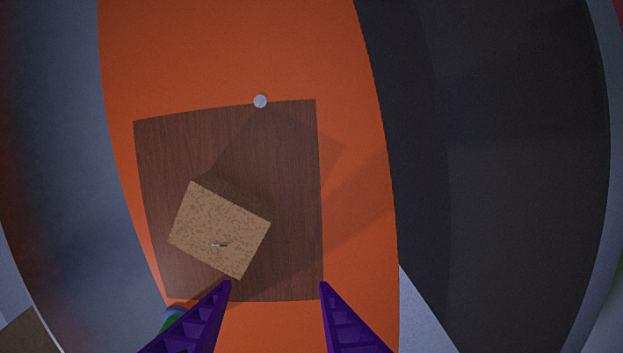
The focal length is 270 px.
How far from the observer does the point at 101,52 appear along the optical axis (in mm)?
400

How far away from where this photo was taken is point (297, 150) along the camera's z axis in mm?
465

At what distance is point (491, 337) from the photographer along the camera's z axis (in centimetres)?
43.6

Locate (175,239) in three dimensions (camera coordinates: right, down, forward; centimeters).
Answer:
(-22.4, 10.5, 39.1)

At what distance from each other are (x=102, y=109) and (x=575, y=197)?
1.243 metres

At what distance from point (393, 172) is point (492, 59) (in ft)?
2.363

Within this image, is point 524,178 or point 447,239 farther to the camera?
point 447,239

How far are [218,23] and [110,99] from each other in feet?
0.895

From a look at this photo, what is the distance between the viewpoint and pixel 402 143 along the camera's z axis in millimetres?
892

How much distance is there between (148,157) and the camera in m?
0.449

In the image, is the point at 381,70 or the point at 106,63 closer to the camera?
the point at 106,63

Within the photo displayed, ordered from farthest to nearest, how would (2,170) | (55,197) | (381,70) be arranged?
1. (381,70)
2. (55,197)
3. (2,170)

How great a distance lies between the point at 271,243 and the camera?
1.618ft

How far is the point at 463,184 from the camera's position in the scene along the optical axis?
54.7 centimetres

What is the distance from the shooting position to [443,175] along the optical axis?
64.0cm

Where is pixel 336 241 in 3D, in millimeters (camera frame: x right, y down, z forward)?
(50, 125, 501)

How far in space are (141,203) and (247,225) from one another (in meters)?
0.261
